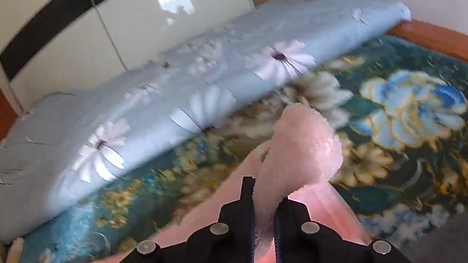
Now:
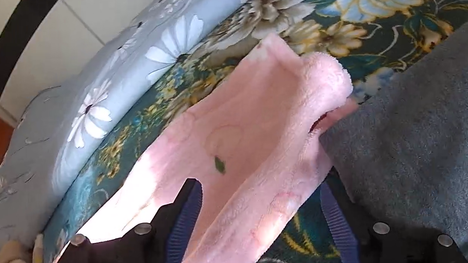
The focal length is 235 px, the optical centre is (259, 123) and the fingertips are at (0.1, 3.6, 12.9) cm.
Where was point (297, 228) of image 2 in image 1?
out of view
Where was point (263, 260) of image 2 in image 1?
out of view
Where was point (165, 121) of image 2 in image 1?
[180, 195]
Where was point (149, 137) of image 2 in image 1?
[162, 206]
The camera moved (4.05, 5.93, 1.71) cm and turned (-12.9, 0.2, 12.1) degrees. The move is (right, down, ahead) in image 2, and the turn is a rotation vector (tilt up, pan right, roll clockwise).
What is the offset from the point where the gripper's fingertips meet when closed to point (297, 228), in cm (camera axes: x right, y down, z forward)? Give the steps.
Same point in image 1: out of view, so can't triangulate
Depth ≈ 15.6 cm
Right of the camera ≈ 2.8 cm
Down from the camera ≈ 7.6 cm
From the fingertips = (right, down, depth) − fingertips = (2.8, 7.6, 15.6) − (0.1, 3.6, 12.9) = (2.7, 4.0, 2.7) cm
If I closed now, would that point be between the fingertips? no
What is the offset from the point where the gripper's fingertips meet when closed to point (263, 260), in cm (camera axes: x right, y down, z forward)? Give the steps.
Same point in image 1: out of view, so can't triangulate
Depth ≈ 15.2 cm
Right of the camera ≈ 0.3 cm
Down from the camera ≈ 10.1 cm
From the fingertips = (right, down, depth) − fingertips = (0.3, 10.1, 15.2) − (0.1, 3.6, 12.9) = (0.2, 6.5, 2.3) cm
If I closed now, would that point be between the fingertips? no
